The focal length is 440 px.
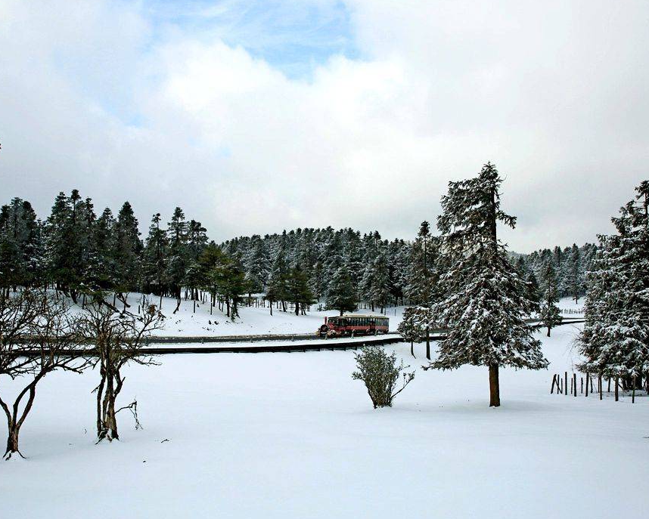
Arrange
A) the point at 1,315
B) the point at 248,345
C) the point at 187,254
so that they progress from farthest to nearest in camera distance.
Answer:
1. the point at 187,254
2. the point at 248,345
3. the point at 1,315

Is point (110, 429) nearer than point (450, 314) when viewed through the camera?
Yes

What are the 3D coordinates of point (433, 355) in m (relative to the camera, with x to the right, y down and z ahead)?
(12.62, 11.15, 50.12)

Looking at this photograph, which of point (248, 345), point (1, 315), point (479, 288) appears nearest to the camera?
point (1, 315)

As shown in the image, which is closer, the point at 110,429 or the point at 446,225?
the point at 110,429

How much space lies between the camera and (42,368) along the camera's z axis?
11928 mm

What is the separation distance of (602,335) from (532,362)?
28.1 feet

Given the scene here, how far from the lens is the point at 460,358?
67.8 ft

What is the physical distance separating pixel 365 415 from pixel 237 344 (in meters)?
26.9

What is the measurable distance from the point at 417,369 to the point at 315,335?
1496cm

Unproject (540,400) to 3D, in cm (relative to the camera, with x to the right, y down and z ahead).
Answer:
(1232, 806, 2429)

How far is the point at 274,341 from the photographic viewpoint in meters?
48.1

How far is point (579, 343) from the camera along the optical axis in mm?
34855

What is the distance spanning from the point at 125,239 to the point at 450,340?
7245cm

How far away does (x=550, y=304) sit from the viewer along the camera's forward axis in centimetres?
7214

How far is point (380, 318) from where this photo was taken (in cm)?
6371

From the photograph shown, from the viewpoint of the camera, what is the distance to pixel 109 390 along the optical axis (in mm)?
13225

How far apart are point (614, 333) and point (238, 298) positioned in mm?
56253

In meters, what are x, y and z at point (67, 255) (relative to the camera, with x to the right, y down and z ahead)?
(-35.10, -0.49, 61.81)

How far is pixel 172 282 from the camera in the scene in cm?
7485

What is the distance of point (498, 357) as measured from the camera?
19.8 meters

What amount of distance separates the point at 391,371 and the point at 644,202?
19.4 m

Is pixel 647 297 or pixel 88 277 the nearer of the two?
pixel 647 297
